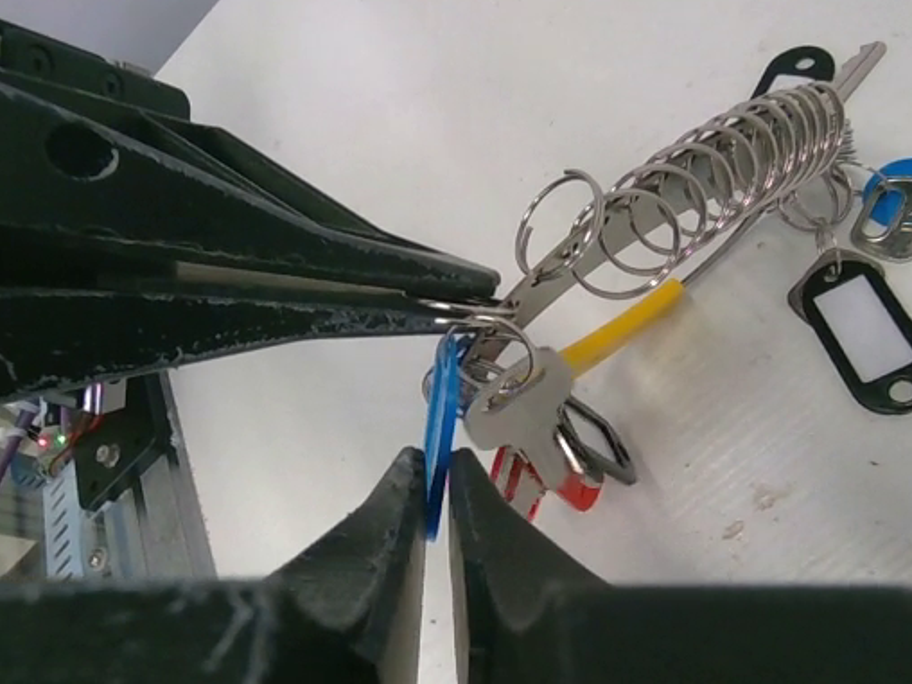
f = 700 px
Q: If the arm carries something sideways from the big blue tag @ x=444, y=392 to the black-tagged key @ x=878, y=349, which direction does it move across the picture, right or left?
A: right
Q: Someone ordered these by distance from the lens, farthest first: the black-tagged key @ x=878, y=349, then the big blue tag @ x=444, y=392. Is that wrong or correct?
A: correct
Q: If the black-tagged key @ x=878, y=349 were pushed toward the left edge of the photo, would it get horizontally farther from the big blue tag @ x=444, y=392?
A: no
Q: By the rule that equal-sized things look smaller with distance, which of two equal-sized objects at these positions would seem smallest, the big blue tag @ x=444, y=392 or the black-tagged key @ x=878, y=349?
A: the black-tagged key
